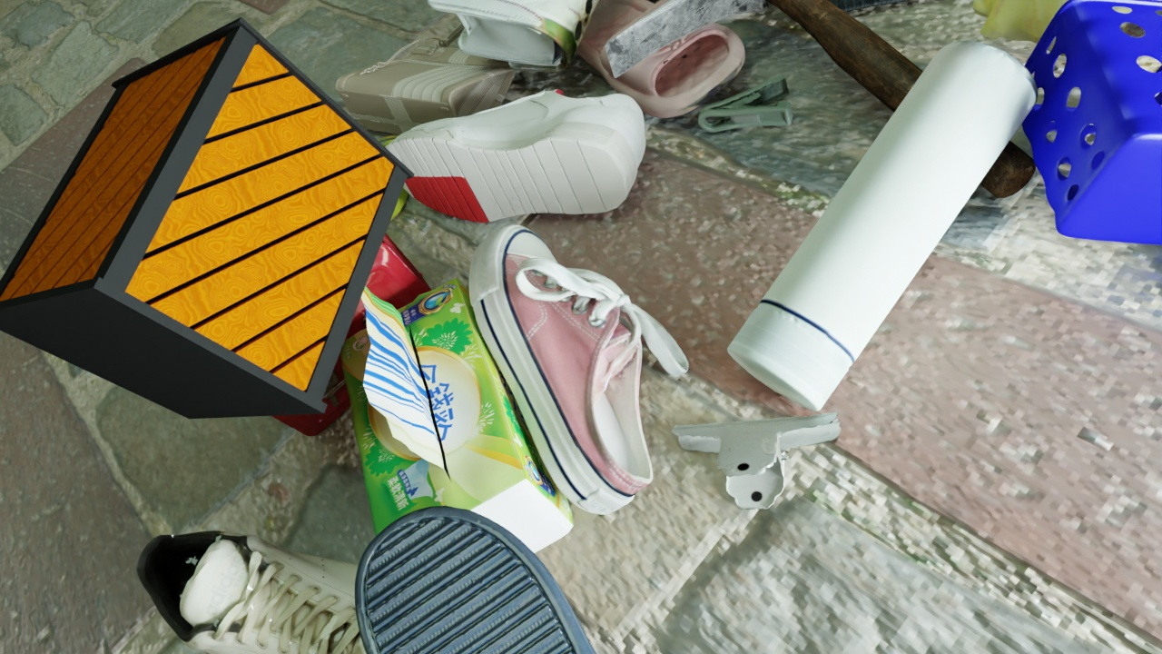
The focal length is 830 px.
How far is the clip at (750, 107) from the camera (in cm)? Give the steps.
Edge pixels: (698, 119), (790, 105)
Real span parallel to the image plane ≈ 7.5 cm
Apparent span = √((790 - 698)² + (119 - 105)²) = 93 px
Depth = focal length × real span / apparent span = 830 × 7.5 / 93 = 66.9 cm
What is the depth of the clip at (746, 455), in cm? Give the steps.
Edge pixels: (678, 442), (840, 428)
Real span parallel to the image plane ≈ 9.6 cm
Apparent span = √((840 - 678)² + (442 - 428)²) = 163 px
Depth = focal length × real span / apparent span = 830 × 9.6 / 163 = 48.9 cm
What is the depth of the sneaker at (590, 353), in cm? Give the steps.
Edge pixels: (499, 229), (630, 502)
Real span parallel to the image plane ≈ 20.2 cm
Apparent span = √((630 - 499)² + (502 - 229)²) = 303 px
Depth = focal length × real span / apparent span = 830 × 20.2 / 303 = 55.3 cm
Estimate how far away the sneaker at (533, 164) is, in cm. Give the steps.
Edge pixels: (387, 149), (646, 130)
Real span parallel to the image plane ≈ 22.3 cm
Apparent span = √((646 - 387)² + (149 - 130)²) = 260 px
Depth = focal length × real span / apparent span = 830 × 22.3 / 260 = 71.2 cm
